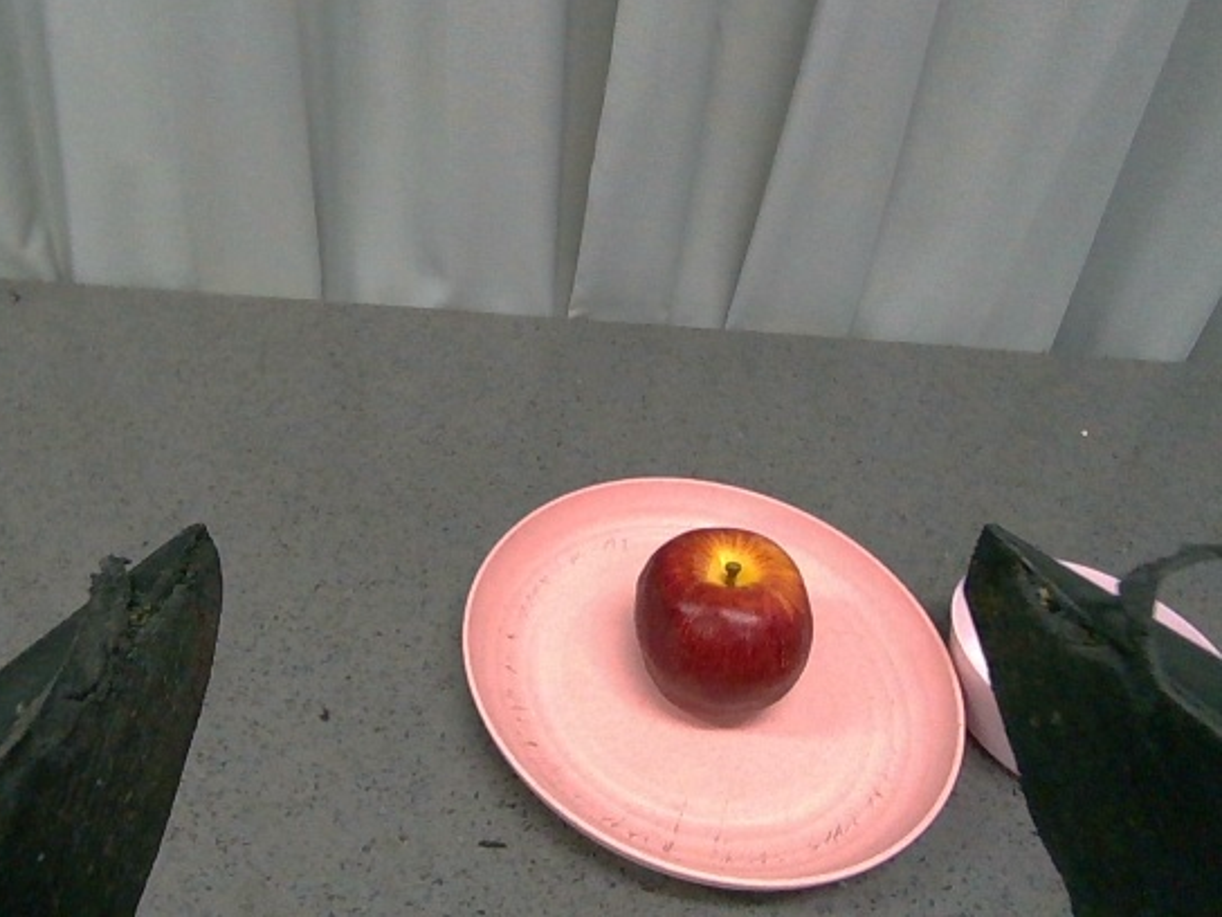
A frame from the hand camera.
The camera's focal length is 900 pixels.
Measured from the camera, the plate at pixel (805, 794) is 37.7 centimetres away.
The apple at pixel (719, 603) is at a depth of 37.2 centimetres.
The span of the apple at pixel (719, 603) from edge to edge is 7.4 centimetres.
A string stretched from the plate at pixel (805, 794) to the apple at pixel (719, 603) would measure 9.1 centimetres.
